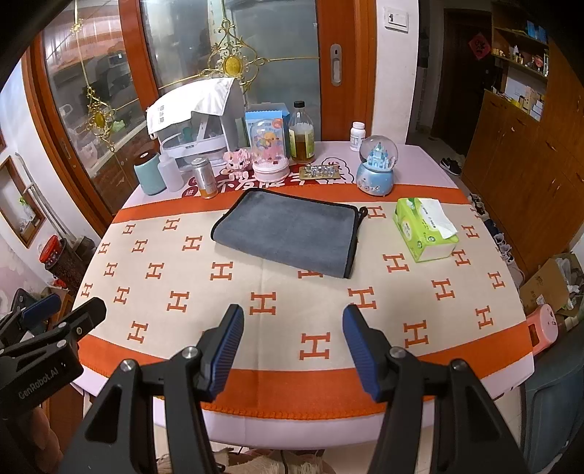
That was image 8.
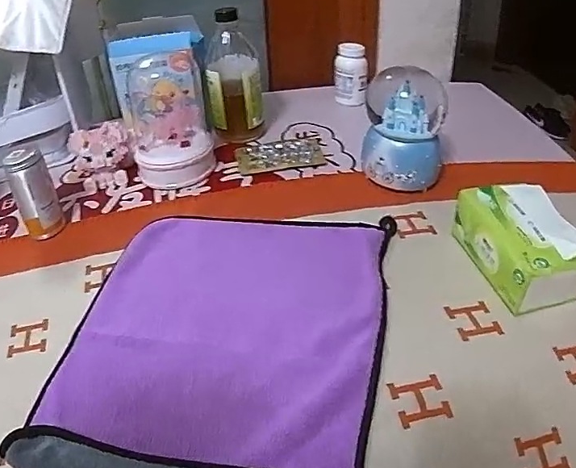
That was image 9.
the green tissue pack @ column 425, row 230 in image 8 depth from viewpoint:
382mm
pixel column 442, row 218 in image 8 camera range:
396mm
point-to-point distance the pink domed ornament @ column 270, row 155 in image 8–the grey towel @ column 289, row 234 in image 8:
264mm
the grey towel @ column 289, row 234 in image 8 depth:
464mm
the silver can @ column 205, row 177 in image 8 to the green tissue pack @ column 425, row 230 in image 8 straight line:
542mm
